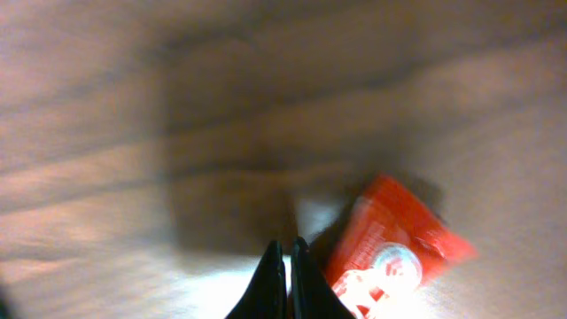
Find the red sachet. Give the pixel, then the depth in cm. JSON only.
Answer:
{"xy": [390, 252], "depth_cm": 9.7}

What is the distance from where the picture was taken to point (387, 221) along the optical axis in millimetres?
97

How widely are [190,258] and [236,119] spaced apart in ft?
0.175

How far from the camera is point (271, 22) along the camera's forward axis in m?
0.089

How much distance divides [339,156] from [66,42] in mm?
96

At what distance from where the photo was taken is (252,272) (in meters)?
0.105

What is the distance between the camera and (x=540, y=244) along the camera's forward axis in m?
0.101

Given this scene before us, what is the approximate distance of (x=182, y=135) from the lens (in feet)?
0.315

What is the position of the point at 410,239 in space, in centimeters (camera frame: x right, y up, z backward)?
(4.4, -2.8, -9.8)

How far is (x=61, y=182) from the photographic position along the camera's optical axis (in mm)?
100

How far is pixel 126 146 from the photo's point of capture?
0.097 metres

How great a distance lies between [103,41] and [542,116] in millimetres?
144

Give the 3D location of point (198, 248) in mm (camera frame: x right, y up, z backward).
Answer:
(-30, -33, -104)

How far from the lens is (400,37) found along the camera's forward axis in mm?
89

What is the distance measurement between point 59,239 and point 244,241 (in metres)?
0.068
